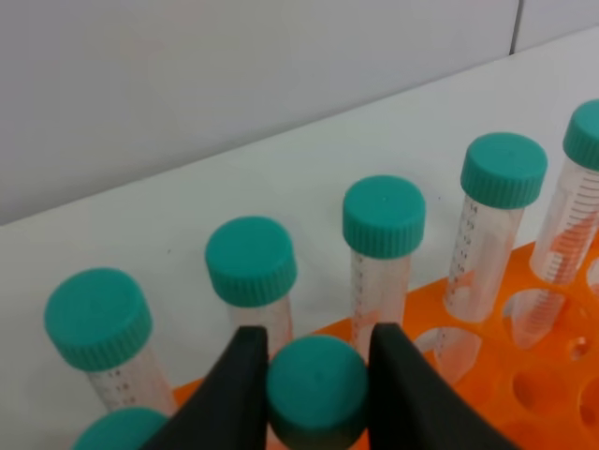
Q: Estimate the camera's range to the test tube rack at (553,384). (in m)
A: About 0.198m
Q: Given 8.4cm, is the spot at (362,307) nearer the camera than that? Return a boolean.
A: False
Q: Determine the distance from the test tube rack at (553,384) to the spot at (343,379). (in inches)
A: About 4.8in
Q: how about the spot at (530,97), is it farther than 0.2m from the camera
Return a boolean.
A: True
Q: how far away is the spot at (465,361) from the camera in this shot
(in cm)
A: About 21.7cm
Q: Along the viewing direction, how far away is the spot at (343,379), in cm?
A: About 10.8cm
